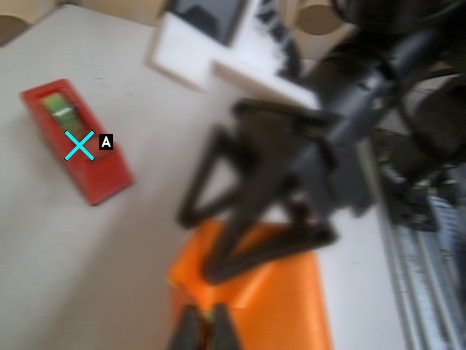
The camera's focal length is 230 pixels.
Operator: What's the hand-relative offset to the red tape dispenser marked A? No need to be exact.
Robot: 14 cm left, 0 cm up and 20 cm forward in the gripper frame.
